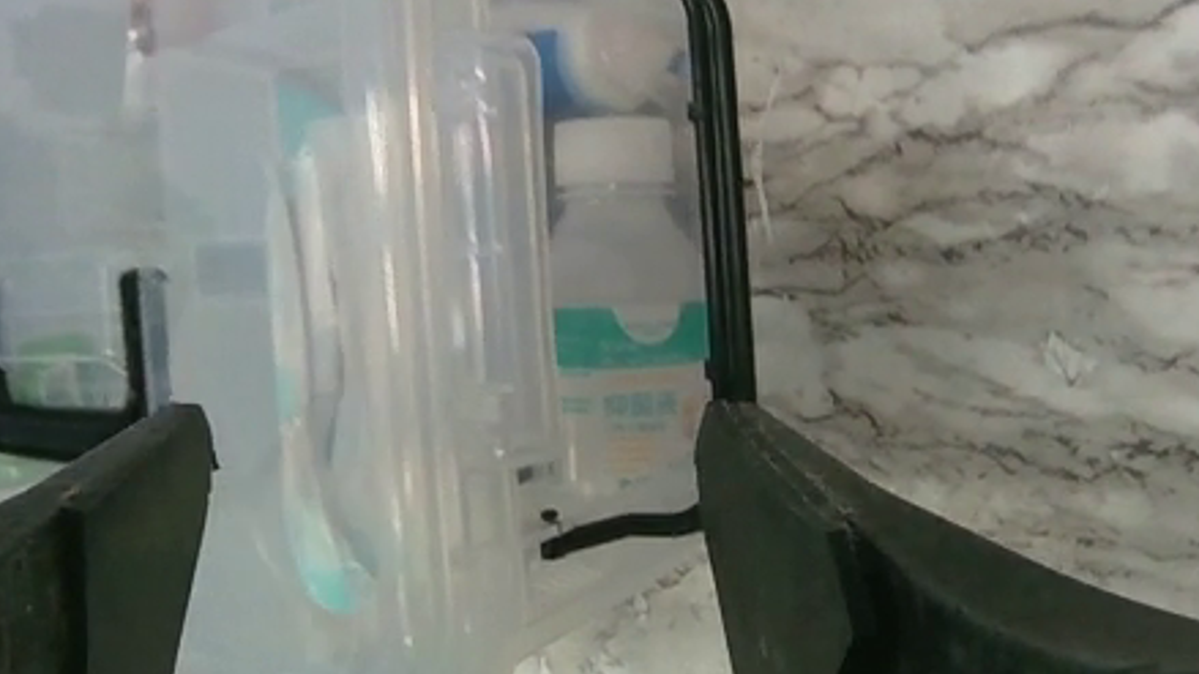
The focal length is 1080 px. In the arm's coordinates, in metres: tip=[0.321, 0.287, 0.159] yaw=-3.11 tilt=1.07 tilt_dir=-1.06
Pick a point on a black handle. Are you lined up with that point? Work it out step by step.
Black handle: at (55, 435)
Spot straight below the gripper: (847, 370)
Gap right in the image ≈ -0.124 m
Gap up in the image ≈ -0.012 m
Image right, in the arm's axes = (cos(yaw), sin(yaw)) = (cos(-3.11), sin(-3.11)) = (-1.000, -0.032)
Image up, in the arm's axes = (-sin(yaw), cos(yaw)) = (0.032, -1.000)
Move = gap right · image right + gap up · image up = -0.124 · (-1.000, -0.032) + (-0.012) · (0.032, -1.000) = (0.124, 0.016) m
New position = tip + move = (0.321, 0.287) + (0.124, 0.016) = (0.445, 0.303) m
Distance to move = √(0.124² + 0.016²) = 0.125 m
Lined up (within 0.02 m)? 0.125 ≥ 0.02, so no
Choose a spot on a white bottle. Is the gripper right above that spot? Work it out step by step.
White bottle: at (626, 274)
Spot straight below the gripper: (847, 370)
Gap right in the image ≈ -0.036 m
Gap up in the image ≈ 0.023 m
Image right, in the arm's axes = (cos(yaw), sin(yaw)) = (cos(-3.11), sin(-3.11)) = (-1.000, -0.032)
Image up, in the arm's axes = (-sin(yaw), cos(yaw)) = (0.032, -1.000)
Move = gap right · image right + gap up · image up = -0.036 · (-1.000, -0.032) + 0.023 · (0.032, -1.000) = (0.037, -0.022) m
New position = tip + move = (0.321, 0.287) + (0.037, -0.022) = (0.358, 0.265) m
Distance to move = √(0.037² + (-0.022)²) = 0.043 m
Lined up (within 0.02 m)? 0.043 ≥ 0.02, so no
